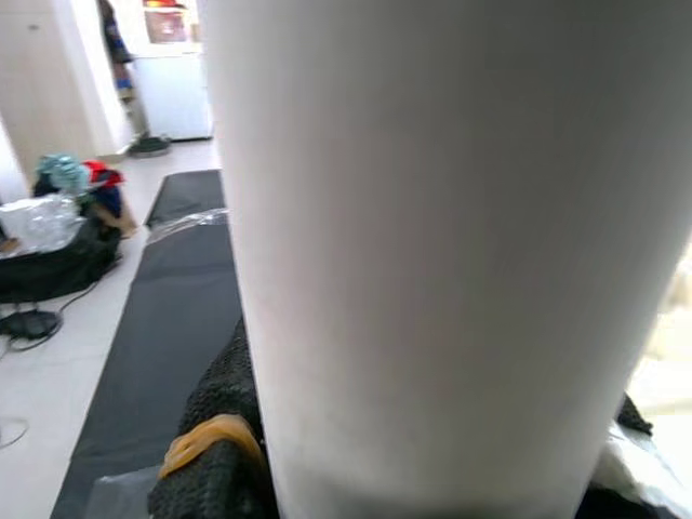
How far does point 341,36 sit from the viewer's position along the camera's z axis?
45 mm

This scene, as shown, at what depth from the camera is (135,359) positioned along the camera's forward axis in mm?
302

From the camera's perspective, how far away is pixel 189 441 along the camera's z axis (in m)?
0.066

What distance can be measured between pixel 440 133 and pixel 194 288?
0.362 meters

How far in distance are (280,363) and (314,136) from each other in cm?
3.1

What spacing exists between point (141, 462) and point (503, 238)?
0.809 feet

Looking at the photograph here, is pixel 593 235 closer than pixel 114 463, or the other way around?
pixel 593 235

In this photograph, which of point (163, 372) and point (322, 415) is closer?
point (322, 415)

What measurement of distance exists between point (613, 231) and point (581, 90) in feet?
0.053

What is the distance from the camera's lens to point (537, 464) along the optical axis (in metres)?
0.061

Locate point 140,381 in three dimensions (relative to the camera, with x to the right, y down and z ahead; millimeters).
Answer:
(-133, 82, 282)

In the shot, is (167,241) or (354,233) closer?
(354,233)

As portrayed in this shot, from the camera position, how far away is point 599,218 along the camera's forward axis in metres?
0.048

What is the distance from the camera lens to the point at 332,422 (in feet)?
0.195

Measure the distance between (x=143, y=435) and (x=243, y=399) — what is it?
0.216 meters

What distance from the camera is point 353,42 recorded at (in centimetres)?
4.4

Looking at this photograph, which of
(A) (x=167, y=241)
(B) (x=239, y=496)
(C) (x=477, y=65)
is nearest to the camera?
(C) (x=477, y=65)

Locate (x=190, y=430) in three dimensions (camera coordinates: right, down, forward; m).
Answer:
(-0.024, 0.027, 0.067)

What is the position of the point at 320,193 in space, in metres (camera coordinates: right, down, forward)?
(-0.003, -0.007, 0.050)

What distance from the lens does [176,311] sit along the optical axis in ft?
1.141

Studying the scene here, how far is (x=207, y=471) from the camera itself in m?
0.064

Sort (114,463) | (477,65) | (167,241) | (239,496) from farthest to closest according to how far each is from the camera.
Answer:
1. (167,241)
2. (114,463)
3. (239,496)
4. (477,65)
